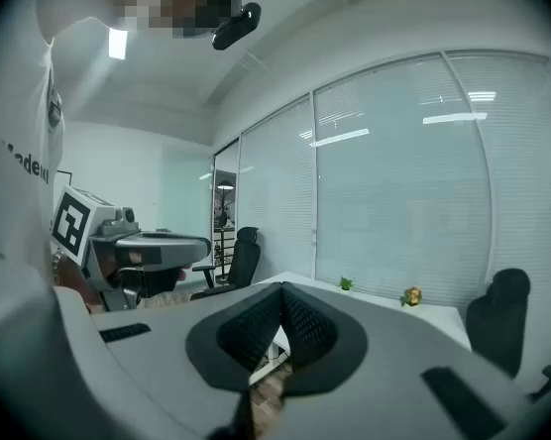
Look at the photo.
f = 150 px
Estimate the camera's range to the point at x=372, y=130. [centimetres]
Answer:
72.9 centimetres
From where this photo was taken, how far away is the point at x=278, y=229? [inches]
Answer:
51.0 inches
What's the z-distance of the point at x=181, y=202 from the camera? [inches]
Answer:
83.5 inches
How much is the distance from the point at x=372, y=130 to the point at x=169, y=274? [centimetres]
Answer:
110.2 centimetres
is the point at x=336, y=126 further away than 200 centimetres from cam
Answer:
Nope
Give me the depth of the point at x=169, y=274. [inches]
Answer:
5.9 inches
